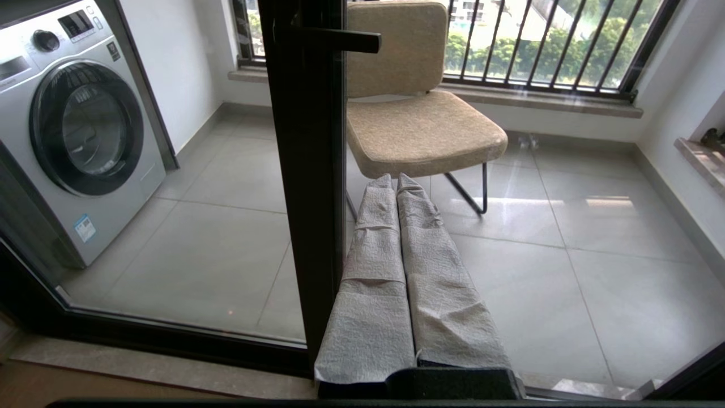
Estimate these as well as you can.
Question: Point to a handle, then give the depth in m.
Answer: (340, 41), 0.38 meters

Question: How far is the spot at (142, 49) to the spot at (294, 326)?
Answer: 1.31 meters.

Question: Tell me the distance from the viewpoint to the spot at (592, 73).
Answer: 2.01 meters.

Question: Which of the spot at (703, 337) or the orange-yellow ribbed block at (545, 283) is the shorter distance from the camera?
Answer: No orange-yellow ribbed block visible.

